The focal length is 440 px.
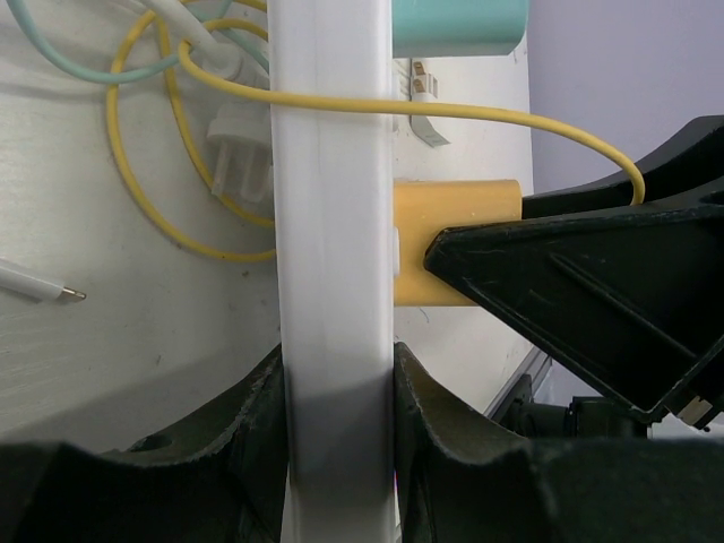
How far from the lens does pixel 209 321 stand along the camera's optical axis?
0.17 m

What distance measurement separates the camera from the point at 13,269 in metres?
0.12

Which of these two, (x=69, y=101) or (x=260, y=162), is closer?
(x=69, y=101)

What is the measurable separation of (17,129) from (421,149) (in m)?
0.27

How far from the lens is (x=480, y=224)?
14.1cm

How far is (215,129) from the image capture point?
0.16 meters

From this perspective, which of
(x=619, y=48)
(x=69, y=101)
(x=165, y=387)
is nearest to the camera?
(x=69, y=101)

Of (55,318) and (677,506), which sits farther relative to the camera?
(55,318)

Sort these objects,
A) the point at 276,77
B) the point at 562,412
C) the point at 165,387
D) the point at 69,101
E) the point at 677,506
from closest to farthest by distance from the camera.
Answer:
the point at 677,506 → the point at 276,77 → the point at 69,101 → the point at 165,387 → the point at 562,412

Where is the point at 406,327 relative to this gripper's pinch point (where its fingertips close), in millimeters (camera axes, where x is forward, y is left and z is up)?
(163, -34, -12)

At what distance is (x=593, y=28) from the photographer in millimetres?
673

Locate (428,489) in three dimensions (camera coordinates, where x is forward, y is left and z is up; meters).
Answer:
(0.067, -0.009, -0.033)

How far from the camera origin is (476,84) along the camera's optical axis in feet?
1.51

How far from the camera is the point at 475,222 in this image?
142 millimetres

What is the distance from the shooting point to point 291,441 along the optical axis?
0.12 m

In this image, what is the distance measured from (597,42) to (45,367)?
0.81 meters

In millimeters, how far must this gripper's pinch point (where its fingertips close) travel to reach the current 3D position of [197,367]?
60

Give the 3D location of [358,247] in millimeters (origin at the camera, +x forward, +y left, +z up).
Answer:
(113, 3, 7)

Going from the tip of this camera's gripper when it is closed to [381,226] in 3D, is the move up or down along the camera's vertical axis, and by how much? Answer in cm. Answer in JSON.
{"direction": "up", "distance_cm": 3.7}

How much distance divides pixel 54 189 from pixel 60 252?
18 millimetres

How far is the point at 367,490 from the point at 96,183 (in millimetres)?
122

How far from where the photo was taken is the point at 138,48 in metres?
0.15

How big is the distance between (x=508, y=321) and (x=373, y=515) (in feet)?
0.23

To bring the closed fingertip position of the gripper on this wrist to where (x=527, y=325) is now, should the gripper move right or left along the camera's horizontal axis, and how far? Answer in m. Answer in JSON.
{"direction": "right", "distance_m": 0.057}

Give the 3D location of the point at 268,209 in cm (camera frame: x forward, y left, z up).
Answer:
(19.8, 4.5, 2.9)

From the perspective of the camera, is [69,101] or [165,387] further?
[165,387]
